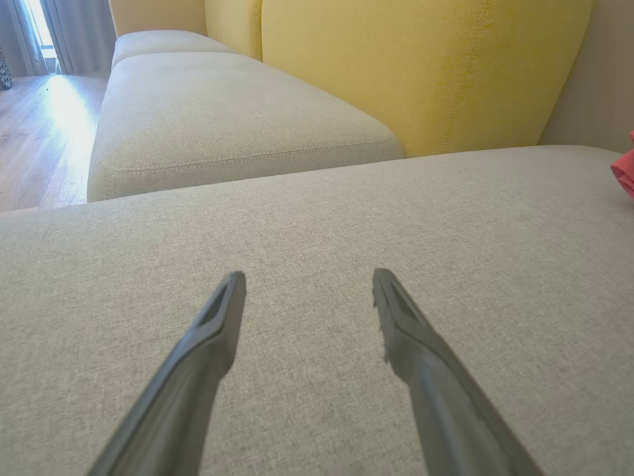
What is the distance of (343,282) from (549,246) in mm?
171

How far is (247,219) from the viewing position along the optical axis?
26.9cm

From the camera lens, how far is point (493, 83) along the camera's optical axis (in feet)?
1.892

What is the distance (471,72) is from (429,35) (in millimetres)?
105

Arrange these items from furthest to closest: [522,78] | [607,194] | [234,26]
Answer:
1. [234,26]
2. [522,78]
3. [607,194]

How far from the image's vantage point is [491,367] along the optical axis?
0.540 ft

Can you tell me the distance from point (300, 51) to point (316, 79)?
0.147m

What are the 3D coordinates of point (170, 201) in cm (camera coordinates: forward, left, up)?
(30.5, 14.0, 3.5)

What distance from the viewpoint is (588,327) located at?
0.190 m

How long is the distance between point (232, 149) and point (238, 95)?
0.251 metres

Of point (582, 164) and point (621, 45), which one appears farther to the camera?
point (621, 45)

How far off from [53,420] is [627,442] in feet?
0.848

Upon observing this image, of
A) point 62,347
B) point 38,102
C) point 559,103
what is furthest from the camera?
point 38,102

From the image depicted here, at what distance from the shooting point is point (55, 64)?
2736mm

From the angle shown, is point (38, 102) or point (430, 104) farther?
point (38, 102)

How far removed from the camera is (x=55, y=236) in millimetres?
247

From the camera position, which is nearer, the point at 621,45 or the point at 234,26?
the point at 621,45

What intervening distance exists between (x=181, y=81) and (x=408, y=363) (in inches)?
35.45

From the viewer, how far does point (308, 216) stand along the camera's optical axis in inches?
10.80

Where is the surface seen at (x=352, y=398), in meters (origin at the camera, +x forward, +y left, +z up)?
(0.147, -0.017, -0.075)

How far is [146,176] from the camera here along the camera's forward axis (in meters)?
0.455

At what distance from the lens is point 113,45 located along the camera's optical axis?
111.90 inches

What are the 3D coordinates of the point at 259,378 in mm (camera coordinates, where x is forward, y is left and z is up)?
(152, 28, -68)
